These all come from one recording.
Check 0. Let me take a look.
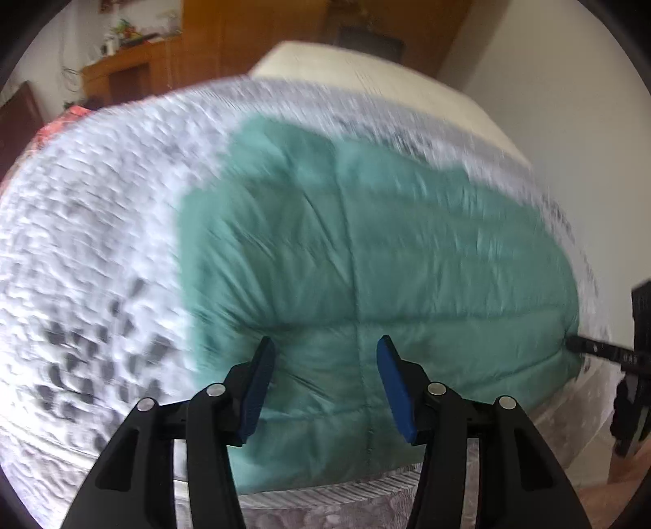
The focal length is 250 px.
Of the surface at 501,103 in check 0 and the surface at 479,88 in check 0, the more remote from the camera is the surface at 479,88 in check 0.
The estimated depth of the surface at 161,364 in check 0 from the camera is 6.0 inches.
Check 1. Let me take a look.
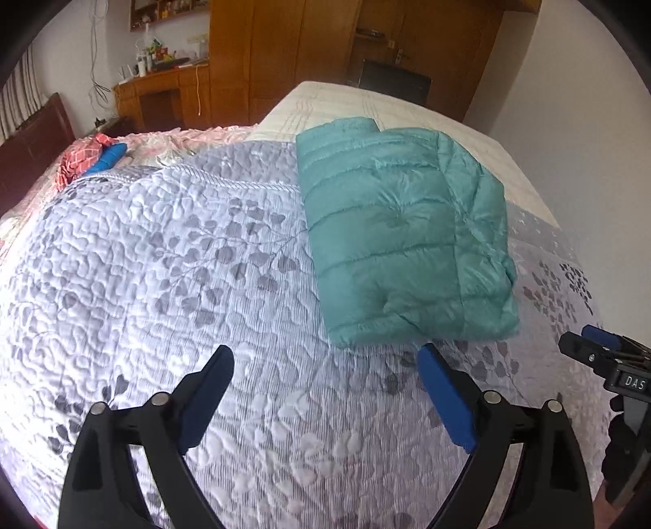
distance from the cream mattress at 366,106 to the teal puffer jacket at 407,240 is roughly 28.2 inches
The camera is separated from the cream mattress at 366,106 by 27.0 inches.
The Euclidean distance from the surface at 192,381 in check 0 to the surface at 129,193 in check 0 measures 8.9 inches.
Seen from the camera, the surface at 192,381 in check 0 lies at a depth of 5.8 inches.
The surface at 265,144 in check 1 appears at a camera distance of 16.1 inches.
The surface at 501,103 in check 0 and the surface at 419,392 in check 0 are 78.4 inches apart.
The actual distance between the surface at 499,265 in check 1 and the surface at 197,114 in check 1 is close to 98.2 inches.
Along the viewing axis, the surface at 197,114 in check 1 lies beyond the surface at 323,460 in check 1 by 59.8 inches.
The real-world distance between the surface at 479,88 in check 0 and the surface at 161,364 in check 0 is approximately 91.6 inches.
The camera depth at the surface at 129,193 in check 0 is 8.3 inches.
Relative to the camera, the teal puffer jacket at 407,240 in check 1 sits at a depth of 8.5 inches.
